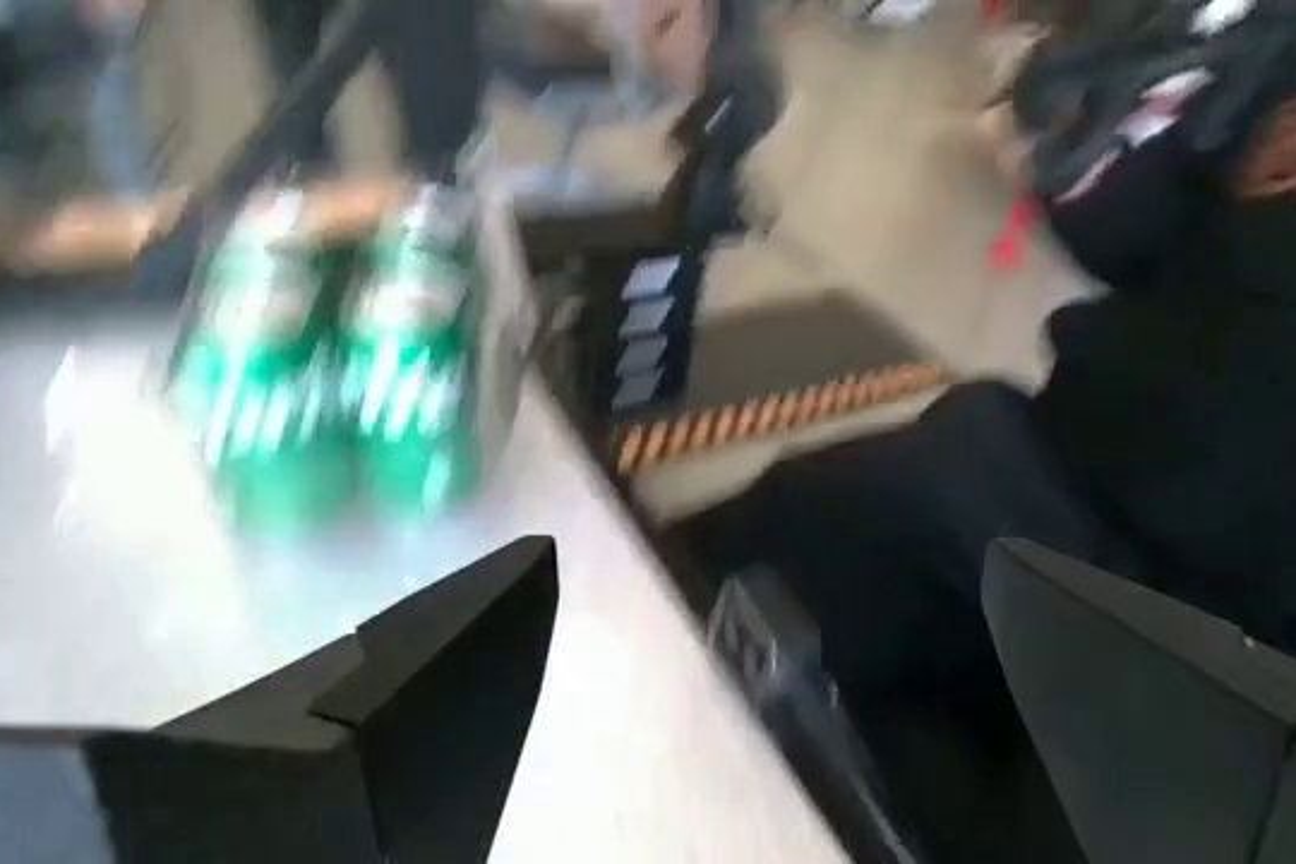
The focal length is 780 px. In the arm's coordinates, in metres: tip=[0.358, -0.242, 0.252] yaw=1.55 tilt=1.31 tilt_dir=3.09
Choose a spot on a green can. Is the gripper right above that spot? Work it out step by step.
Green can: pixel (414, 313)
Spot straight below the gripper: below the picture
Gap right in the picture: about -0.150 m
Gap up in the picture: about 0.279 m
Picture right, in the arm's axes = (cos(yaw), sin(yaw)) = (cos(1.55), sin(1.55)) = (0.021, 1.000)
Picture up, in the arm's axes = (-sin(yaw), cos(yaw)) = (-1.000, 0.021)
Move = gap right * picture right + gap up * picture up = -0.150 * (0.021, 1.000) + 0.279 * (-1.000, 0.021) = (-0.282, -0.144) m
New position = tip + move = (0.358, -0.242) + (-0.282, -0.144) = (0.076, -0.386) m
Distance to move = sqrt((-0.282)^2 + (-0.144)^2) = 0.317 m
Lined up (within 0.02 m)? 0.317 >= 0.02, so no
